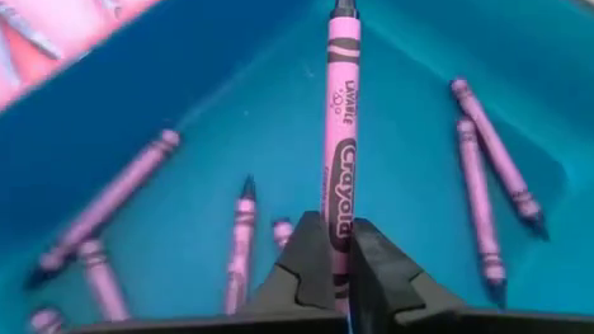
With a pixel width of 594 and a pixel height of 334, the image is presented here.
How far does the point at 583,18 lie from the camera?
0.167m

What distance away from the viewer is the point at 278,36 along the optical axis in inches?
8.76

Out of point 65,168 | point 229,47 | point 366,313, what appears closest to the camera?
point 366,313

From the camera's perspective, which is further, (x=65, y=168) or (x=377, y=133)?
(x=377, y=133)

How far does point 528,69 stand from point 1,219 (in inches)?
9.37

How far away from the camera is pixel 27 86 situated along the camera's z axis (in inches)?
5.27

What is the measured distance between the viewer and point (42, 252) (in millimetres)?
172

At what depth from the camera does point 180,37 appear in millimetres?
171

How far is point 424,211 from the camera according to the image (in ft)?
0.630

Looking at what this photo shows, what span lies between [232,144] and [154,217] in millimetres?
50

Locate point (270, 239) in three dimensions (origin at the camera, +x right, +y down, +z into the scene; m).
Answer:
(-0.012, 0.032, 0.182)

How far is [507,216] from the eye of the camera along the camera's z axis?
0.193m

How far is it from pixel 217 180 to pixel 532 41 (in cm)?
15.9

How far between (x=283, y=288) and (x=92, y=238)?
0.140 m

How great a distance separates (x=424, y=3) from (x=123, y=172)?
0.170m

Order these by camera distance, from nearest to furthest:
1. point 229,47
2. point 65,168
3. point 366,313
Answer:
point 366,313 → point 65,168 → point 229,47

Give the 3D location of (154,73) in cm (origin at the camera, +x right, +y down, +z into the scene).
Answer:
(-6.0, -3.9, 17.1)

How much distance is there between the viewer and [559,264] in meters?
0.169

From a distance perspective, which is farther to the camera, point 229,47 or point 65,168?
point 229,47

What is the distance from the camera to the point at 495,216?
193mm

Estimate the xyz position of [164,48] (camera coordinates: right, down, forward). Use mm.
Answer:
(-54, -48, 167)

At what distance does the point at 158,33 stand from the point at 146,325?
14.8 centimetres
